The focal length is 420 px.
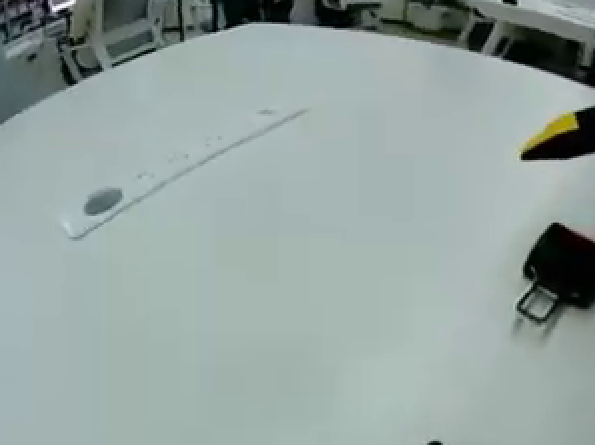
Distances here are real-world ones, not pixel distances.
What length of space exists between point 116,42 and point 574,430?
9.992 ft

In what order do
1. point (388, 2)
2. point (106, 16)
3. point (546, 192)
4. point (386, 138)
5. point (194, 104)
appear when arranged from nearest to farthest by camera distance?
point (546, 192)
point (386, 138)
point (194, 104)
point (106, 16)
point (388, 2)

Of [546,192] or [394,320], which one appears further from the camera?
[546,192]

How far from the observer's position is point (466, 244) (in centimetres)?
27.5

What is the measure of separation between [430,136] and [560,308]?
0.242 metres

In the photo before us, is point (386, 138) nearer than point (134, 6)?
Yes

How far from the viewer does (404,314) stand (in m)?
0.232

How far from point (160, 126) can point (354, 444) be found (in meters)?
0.434

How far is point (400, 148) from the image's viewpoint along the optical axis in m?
0.395

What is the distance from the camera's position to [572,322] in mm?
209

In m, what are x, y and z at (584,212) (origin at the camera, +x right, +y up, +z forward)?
(0.237, 0.013, 0.296)

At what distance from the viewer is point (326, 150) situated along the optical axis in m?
0.399

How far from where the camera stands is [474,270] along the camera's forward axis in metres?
0.254

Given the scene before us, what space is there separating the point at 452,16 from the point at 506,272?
4.728 m

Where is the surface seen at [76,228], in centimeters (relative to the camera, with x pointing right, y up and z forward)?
(-19.7, -0.1, 34.0)

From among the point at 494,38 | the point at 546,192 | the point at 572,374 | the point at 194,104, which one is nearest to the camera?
the point at 572,374

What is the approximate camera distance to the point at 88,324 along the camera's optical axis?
249 millimetres

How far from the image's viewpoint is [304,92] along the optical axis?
539mm

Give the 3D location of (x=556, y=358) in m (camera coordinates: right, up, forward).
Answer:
(0.140, -0.074, 0.192)

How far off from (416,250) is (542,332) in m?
0.100

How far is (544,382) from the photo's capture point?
0.182 meters

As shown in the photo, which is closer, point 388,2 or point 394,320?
point 394,320

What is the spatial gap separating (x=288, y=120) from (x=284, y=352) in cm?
30.8
